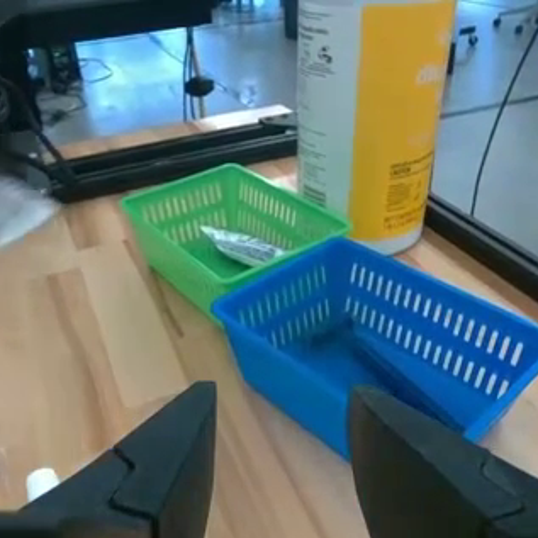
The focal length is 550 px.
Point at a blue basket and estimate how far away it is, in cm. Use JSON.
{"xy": [343, 299], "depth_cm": 37.3}
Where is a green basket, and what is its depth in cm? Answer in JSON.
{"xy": [223, 197], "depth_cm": 47.7}
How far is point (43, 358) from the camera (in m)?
0.370
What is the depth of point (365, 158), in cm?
39.4
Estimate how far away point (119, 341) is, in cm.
38.0
